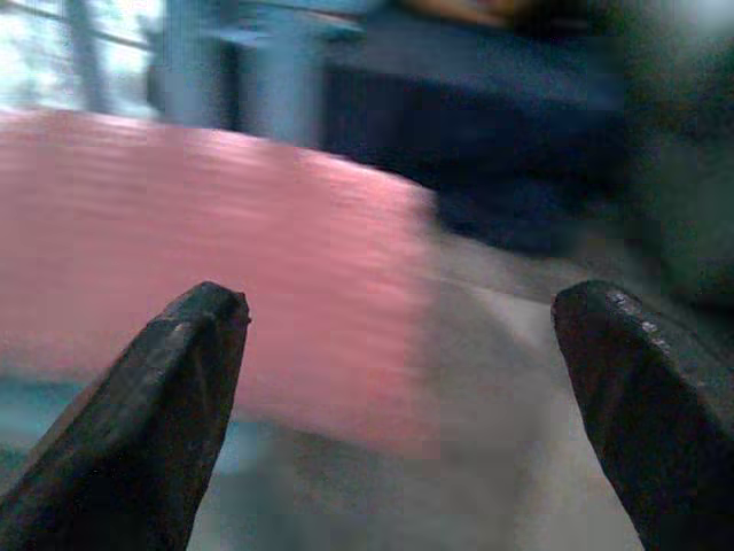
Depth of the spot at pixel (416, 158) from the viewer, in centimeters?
86.9 cm

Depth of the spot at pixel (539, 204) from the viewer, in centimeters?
83.0 cm

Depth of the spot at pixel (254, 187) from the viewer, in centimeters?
31.7 cm

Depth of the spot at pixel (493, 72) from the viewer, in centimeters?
79.7 cm

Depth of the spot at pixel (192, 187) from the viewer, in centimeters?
30.6 cm

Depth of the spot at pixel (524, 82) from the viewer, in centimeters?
78.7 cm

